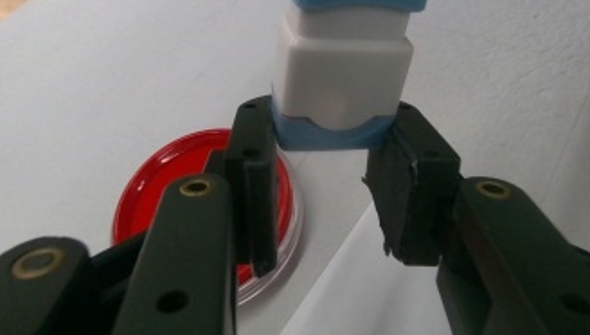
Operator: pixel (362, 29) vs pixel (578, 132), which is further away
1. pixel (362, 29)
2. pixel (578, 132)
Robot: 2.
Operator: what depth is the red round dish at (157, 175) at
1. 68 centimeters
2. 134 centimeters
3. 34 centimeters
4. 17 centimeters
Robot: 4.
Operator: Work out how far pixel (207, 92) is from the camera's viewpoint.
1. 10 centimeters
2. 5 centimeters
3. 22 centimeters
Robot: 3.
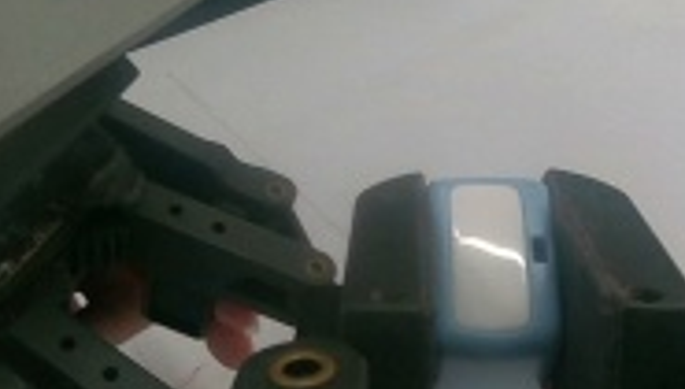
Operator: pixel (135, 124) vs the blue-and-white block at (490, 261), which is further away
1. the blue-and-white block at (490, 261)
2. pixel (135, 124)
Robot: 2.
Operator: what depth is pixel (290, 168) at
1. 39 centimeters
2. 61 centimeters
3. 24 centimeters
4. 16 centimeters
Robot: 1.
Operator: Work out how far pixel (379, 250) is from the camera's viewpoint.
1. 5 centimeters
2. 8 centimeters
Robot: 2.
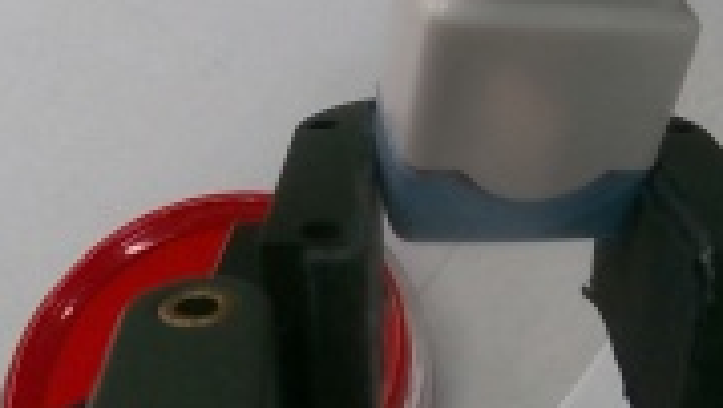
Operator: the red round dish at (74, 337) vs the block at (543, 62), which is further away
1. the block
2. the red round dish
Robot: 2.
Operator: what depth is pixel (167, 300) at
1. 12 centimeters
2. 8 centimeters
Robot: 2.
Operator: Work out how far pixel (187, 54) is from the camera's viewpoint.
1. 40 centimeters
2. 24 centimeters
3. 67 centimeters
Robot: 2.
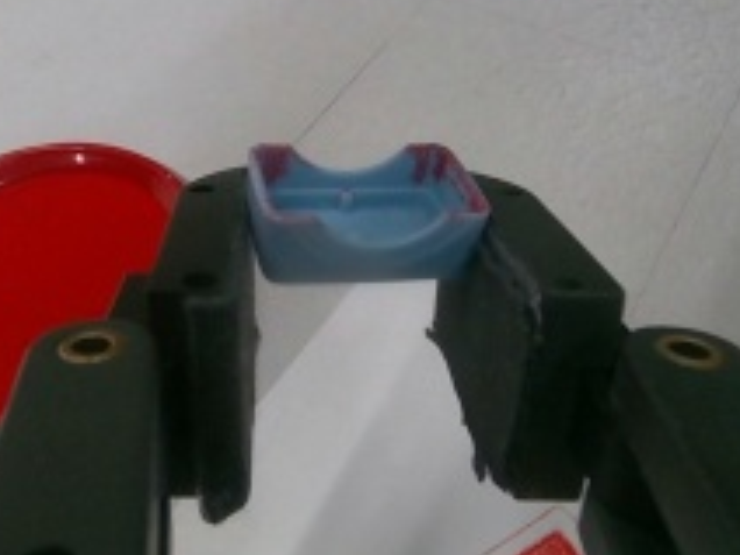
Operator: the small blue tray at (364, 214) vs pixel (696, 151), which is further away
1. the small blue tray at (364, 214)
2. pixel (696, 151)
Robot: 2.
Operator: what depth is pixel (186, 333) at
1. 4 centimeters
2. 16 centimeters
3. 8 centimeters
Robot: 3.
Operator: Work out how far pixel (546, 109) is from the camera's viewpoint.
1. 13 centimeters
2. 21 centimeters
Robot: 2.
